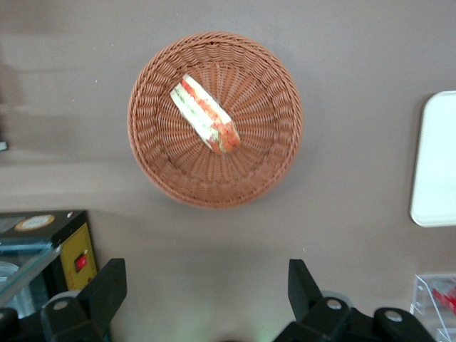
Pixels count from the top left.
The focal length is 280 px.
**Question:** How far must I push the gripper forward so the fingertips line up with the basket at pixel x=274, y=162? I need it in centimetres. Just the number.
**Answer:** 34.3

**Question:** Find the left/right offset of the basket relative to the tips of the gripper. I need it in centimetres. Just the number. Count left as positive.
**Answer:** -9.5

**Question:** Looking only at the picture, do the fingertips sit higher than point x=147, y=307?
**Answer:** yes

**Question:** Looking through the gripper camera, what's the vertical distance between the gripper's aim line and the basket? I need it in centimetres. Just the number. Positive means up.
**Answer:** +1.9

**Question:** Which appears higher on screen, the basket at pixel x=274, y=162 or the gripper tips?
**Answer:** the basket at pixel x=274, y=162

